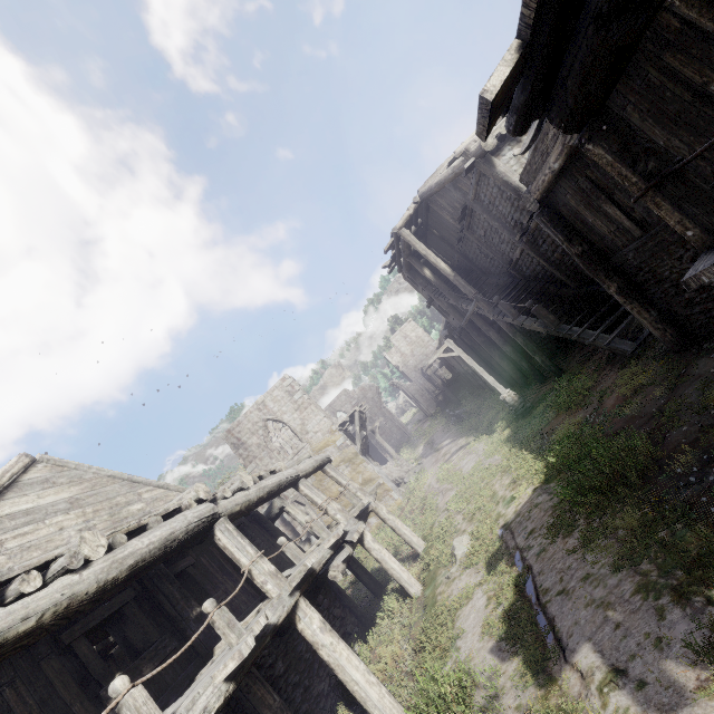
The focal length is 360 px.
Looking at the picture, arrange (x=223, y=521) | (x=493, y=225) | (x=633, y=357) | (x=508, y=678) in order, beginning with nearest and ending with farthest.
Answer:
(x=508, y=678)
(x=223, y=521)
(x=633, y=357)
(x=493, y=225)

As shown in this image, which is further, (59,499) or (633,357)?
(633,357)

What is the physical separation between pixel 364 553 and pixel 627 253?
18.3 m

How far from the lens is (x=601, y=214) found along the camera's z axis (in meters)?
7.51

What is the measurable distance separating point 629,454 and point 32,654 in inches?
404

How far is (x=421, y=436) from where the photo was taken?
126ft

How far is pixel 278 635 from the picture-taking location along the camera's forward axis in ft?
27.9

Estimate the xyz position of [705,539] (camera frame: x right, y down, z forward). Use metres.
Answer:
(3.81, 1.99, 3.90)

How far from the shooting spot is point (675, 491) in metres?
5.07

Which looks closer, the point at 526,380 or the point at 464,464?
the point at 464,464

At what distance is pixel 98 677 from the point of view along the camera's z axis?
566cm

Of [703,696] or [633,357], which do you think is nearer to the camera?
[703,696]

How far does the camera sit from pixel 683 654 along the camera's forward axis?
3127 mm

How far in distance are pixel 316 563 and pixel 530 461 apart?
22.3ft

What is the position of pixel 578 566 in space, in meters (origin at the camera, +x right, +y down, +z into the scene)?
(3.22, 3.04, 5.19)

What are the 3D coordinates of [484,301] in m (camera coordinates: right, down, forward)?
(5.98, -2.59, 16.72)

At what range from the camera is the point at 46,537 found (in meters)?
7.19

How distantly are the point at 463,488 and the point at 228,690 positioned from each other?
1075 centimetres

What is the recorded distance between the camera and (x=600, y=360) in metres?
12.6

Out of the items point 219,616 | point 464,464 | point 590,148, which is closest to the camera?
point 590,148

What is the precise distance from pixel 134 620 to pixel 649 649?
794 centimetres

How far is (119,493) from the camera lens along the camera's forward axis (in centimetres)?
909

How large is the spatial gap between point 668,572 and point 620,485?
7.27ft
